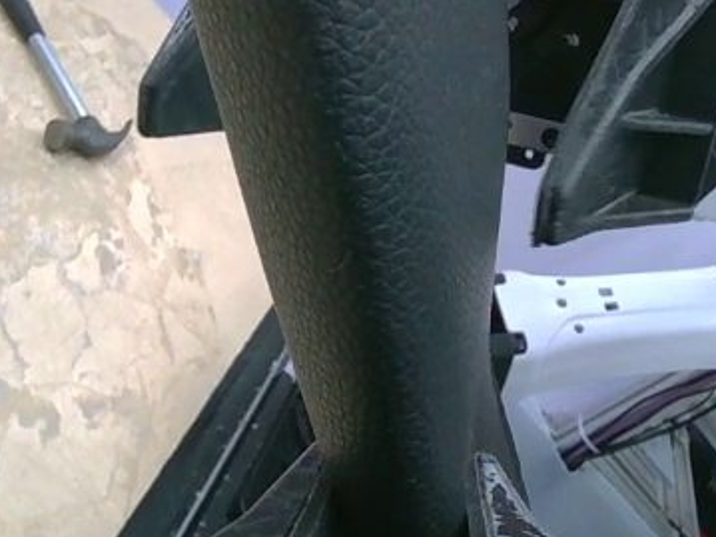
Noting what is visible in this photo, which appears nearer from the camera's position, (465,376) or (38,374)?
(465,376)

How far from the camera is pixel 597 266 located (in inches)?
29.29

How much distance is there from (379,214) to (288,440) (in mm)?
457

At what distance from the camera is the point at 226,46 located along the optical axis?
0.261 ft

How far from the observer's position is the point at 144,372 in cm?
48.0

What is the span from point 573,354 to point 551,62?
24.5cm

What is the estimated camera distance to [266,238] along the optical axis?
91 mm

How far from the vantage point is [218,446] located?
488mm

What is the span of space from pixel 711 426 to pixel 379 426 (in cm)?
131.8

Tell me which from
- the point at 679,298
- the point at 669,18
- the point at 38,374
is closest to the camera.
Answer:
the point at 669,18

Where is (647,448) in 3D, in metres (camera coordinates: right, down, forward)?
(0.353, 0.218, 1.001)

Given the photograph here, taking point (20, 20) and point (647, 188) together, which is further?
point (20, 20)

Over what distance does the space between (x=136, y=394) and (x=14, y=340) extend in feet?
0.223

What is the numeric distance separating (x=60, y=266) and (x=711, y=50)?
1.216ft

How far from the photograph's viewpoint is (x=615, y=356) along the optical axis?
474 mm

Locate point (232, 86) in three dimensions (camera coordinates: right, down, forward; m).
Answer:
(-0.011, -0.017, 0.082)

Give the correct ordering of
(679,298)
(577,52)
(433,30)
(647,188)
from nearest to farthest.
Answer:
1. (433,30)
2. (647,188)
3. (577,52)
4. (679,298)

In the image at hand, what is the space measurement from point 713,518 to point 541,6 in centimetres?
126.9

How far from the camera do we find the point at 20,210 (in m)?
0.482

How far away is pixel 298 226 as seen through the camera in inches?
3.40

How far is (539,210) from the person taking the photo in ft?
0.541

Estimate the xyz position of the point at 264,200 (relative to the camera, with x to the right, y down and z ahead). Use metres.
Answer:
(-0.009, -0.007, 0.087)

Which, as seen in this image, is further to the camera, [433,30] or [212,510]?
[212,510]
